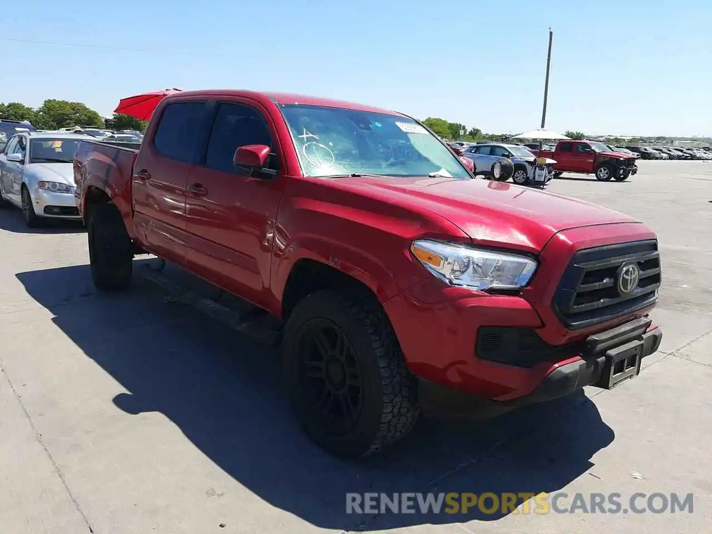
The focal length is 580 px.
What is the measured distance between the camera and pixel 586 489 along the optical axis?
288 centimetres

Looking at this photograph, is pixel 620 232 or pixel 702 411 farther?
pixel 702 411

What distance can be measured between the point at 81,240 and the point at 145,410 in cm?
631

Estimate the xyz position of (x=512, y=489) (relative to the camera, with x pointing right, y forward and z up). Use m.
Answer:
(0.78, 2.88, -1.11)

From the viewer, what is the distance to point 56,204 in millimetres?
9305

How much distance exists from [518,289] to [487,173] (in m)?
22.0

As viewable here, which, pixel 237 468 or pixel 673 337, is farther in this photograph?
pixel 673 337

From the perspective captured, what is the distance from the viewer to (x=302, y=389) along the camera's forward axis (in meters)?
3.27

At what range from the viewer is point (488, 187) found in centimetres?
362

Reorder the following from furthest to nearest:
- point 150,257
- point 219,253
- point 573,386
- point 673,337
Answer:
point 150,257 → point 673,337 → point 219,253 → point 573,386

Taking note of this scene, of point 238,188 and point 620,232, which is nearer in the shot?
point 620,232

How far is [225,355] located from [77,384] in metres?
1.05

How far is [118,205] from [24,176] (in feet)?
18.2

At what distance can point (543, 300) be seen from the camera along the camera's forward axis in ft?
8.23

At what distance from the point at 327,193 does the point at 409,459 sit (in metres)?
1.50

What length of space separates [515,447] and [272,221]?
190 centimetres

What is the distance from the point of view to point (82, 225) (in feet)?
32.8

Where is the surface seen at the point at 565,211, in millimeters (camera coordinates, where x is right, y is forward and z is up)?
(1090, 3000, 290)

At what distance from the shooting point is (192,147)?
171 inches

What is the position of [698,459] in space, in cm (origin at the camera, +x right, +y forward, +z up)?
(189, 318, -106)

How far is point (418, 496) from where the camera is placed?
2.80m

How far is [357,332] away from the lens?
9.18ft

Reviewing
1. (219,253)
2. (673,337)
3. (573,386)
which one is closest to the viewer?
(573,386)
